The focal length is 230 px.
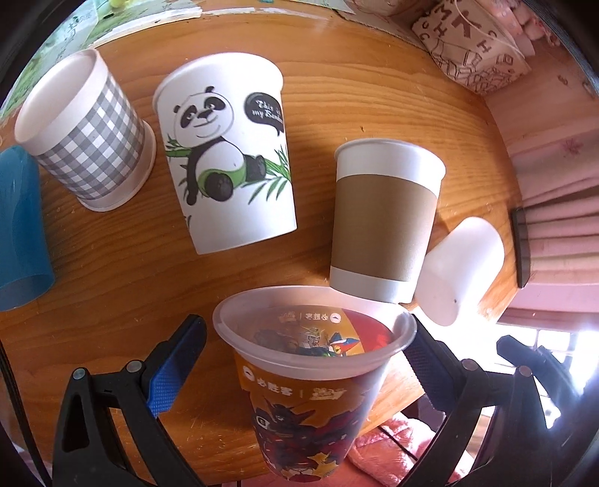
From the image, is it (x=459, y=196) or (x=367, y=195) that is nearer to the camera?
(x=367, y=195)

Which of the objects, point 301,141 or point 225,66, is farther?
point 301,141

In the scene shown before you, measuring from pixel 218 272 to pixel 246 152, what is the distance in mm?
77

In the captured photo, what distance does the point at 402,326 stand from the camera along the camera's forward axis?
92mm

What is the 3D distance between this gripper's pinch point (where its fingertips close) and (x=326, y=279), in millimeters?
33

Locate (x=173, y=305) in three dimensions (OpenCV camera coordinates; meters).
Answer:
(-0.076, 0.033, 0.121)

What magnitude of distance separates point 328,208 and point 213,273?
8.7cm

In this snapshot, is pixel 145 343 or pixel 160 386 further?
pixel 145 343

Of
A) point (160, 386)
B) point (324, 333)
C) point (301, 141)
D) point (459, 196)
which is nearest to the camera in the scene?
point (160, 386)

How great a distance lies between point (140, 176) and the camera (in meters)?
0.11

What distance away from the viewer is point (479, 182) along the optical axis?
236 mm

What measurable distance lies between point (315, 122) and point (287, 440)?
0.20 m

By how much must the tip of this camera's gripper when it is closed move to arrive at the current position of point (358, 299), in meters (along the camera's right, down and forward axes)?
(0.031, -0.009, -0.013)

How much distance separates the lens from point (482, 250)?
142 mm

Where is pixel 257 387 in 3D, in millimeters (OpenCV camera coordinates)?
(-16, 52, 75)

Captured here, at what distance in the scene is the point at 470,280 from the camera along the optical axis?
0.13 meters

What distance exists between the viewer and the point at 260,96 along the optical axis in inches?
3.21

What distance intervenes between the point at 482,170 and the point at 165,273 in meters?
0.39

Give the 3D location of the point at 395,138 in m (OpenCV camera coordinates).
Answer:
(0.089, -0.104, 0.184)

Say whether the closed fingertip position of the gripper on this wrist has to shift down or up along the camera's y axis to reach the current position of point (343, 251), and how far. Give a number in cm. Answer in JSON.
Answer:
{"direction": "up", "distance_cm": 3.4}

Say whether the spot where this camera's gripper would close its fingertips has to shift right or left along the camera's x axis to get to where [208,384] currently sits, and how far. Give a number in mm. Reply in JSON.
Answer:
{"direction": "left", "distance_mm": 60}

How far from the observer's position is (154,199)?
12.0cm

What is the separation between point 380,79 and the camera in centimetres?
18.9

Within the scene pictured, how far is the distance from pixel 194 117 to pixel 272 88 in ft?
0.13

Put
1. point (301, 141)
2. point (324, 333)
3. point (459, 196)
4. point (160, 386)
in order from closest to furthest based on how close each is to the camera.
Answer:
point (160, 386), point (324, 333), point (301, 141), point (459, 196)

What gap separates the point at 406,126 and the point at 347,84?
2.90 inches

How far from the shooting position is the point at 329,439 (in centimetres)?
7.6
